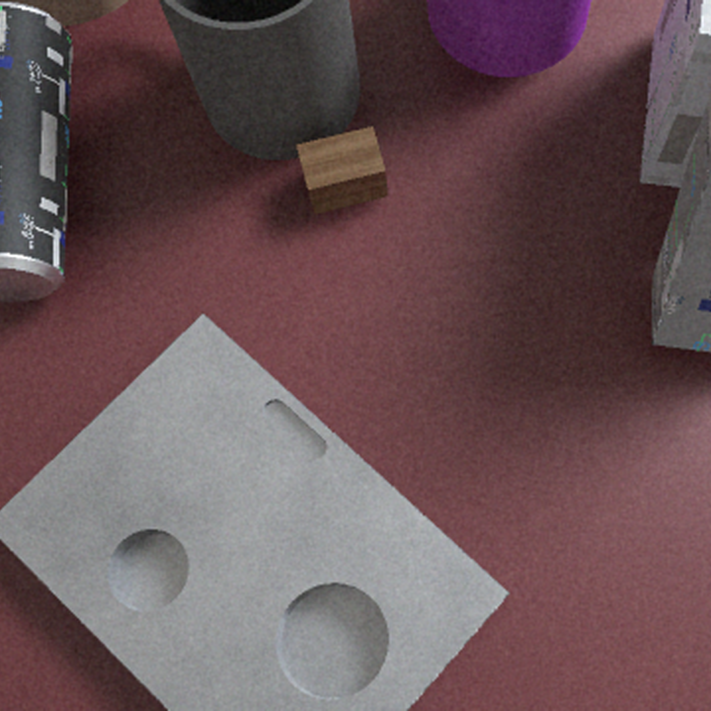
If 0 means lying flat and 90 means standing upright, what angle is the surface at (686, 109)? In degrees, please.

Approximately 90°.

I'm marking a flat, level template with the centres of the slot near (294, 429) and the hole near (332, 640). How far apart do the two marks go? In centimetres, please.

Approximately 9 centimetres.

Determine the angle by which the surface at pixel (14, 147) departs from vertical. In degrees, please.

Approximately 62°.

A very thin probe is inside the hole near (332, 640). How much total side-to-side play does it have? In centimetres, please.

Approximately 5 centimetres.

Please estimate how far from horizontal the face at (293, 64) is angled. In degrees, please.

Approximately 90°.

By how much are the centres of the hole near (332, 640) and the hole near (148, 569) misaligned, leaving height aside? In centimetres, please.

Approximately 9 centimetres.

